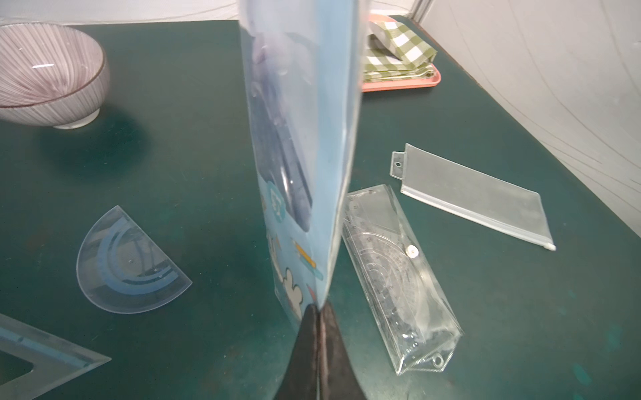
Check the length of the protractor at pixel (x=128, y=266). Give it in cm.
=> Approximately 9.2 cm
